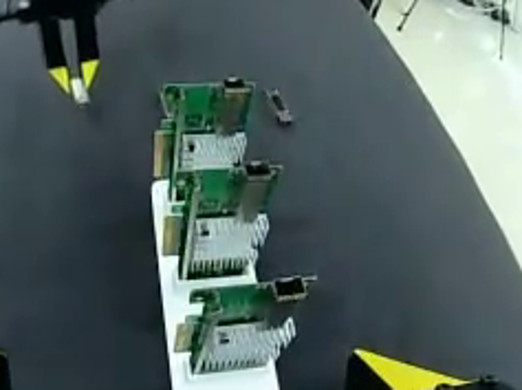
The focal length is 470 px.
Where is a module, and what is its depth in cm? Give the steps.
Position in the image: (216, 223)
Opposite edges: (173, 210), (268, 230)
Span in pixels = sqrt((268 - 173)^2 + (230 - 210)^2) = 97 px
Actual span ≈ 6.4 cm
Depth = focal length * actual span / span in pixels = 470 * 6.4 / 97 = 31.0 cm
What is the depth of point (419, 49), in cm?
208.0
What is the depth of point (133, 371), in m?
0.335
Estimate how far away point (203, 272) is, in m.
0.361
